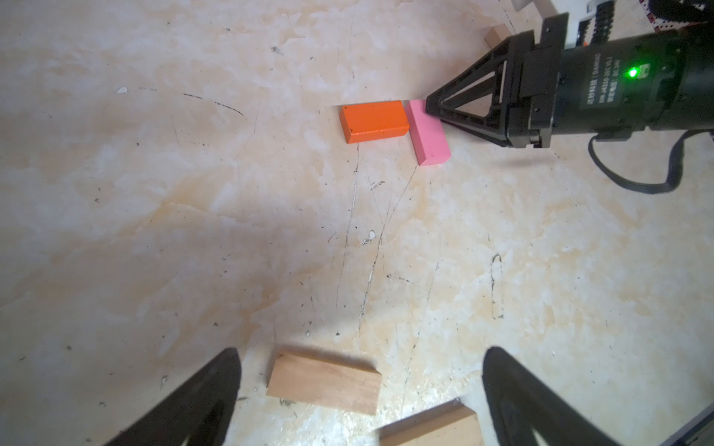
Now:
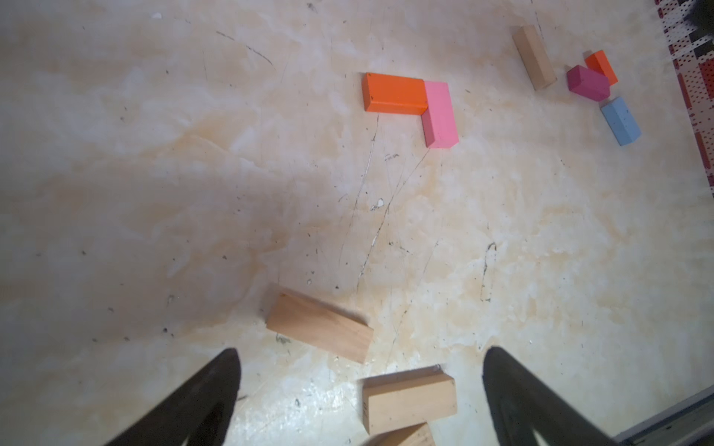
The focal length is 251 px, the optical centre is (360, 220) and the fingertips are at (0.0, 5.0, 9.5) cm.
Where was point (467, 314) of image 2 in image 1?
[480, 336]
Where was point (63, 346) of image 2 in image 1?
out of view
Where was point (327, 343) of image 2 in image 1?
[333, 399]
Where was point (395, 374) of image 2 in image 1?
[412, 417]
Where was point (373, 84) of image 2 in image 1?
[350, 116]
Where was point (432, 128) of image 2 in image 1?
[422, 146]
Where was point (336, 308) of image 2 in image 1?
[339, 357]
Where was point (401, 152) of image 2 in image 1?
[386, 178]
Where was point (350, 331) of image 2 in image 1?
[356, 381]
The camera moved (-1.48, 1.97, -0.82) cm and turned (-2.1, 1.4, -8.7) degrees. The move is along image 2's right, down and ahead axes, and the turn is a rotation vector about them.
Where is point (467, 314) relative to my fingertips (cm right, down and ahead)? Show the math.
Same point in image 1: (480, 336)
Lens distortion: small
Without the rotation = (480, 336) rotated by (2.1, -1.4, 8.7) degrees = (453, 340)
Shift in y = 340 − 314 = 26 px
Pixels from centre = 340 − 220 = 120 px
Depth = (focal length × move down − pixels from centre × move ahead) / shift = (251 × 1.97 − 120 × (-0.82)) / 26 = (494.47 − (-98.4)) / 26 = 592.87 / 26 = 22.8 cm
Right of the camera ≈ 9.7 cm
Down from the camera ≈ 8.0 cm
From the fingertips = (right, down, depth) − fingertips = (9.7, 8.0, 22.8) − (0.0, 5.0, 9.5) = (9.7, 3.0, 13.3) cm
Is that point where the fingertips would close? no
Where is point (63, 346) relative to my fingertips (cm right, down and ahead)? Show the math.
Same point in image 1: out of view, so can't triangulate
Depth by eye ≈ 14.6 cm
Right of the camera ≈ -17.4 cm
Down from the camera ≈ 6.9 cm
From the fingertips = (right, down, depth) − fingertips = (-17.4, 6.9, 14.6) − (0.0, 5.0, 9.5) = (-17.4, 1.9, 5.1) cm
Is that point where the fingertips would close? no
